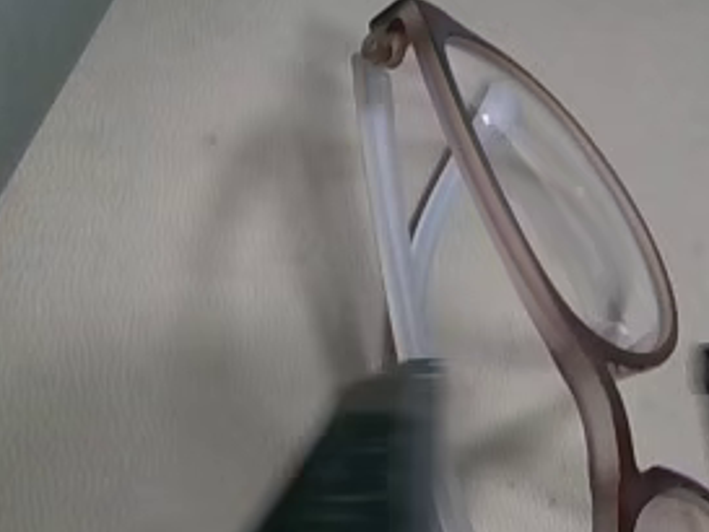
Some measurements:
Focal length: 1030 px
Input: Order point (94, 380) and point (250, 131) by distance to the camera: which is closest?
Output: point (94, 380)
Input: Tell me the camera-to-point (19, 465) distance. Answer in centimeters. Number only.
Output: 12.0
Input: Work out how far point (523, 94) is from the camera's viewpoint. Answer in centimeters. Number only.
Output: 16.1
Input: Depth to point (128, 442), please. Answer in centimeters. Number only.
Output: 12.5
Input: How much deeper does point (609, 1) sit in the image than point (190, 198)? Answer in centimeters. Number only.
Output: 4.0
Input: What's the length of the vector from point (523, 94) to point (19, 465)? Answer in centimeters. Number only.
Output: 9.1
